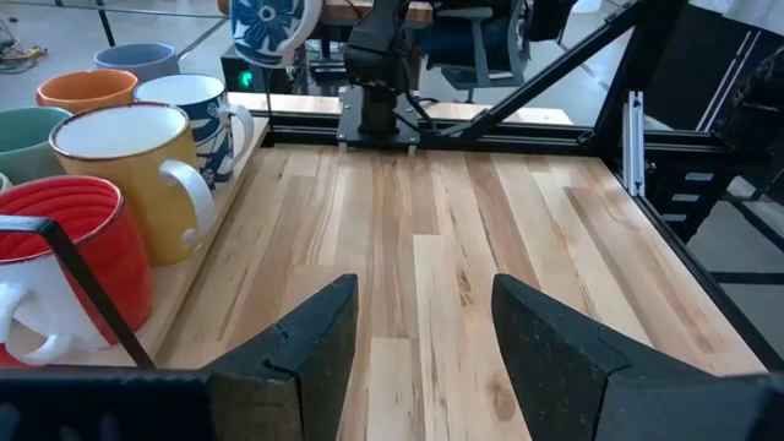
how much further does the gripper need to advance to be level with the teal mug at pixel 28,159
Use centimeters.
around 21.0 centimetres
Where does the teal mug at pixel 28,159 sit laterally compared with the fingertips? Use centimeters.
left by 29.9 centimetres
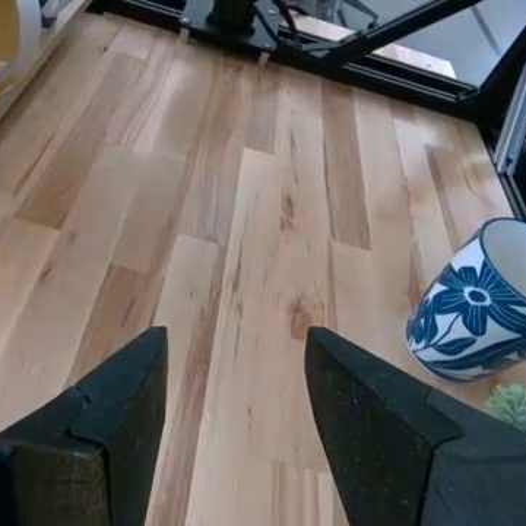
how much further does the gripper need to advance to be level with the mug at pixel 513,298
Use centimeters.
around 16.2 centimetres
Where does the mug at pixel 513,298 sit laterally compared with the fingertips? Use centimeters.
right by 17.7 centimetres
